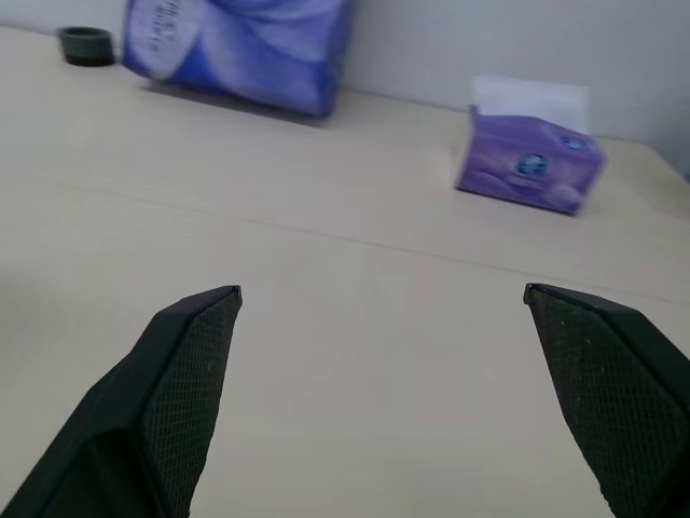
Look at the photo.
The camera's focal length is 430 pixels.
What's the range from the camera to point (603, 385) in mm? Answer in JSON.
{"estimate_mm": 74}

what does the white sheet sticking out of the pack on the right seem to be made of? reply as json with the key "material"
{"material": "tissue paper"}

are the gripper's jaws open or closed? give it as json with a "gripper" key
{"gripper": "open"}

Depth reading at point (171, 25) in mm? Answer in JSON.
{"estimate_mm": 470}

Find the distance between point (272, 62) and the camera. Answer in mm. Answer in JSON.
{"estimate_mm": 465}

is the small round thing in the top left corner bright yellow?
no, it's a dark, blackish colour.

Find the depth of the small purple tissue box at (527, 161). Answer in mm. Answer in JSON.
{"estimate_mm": 405}

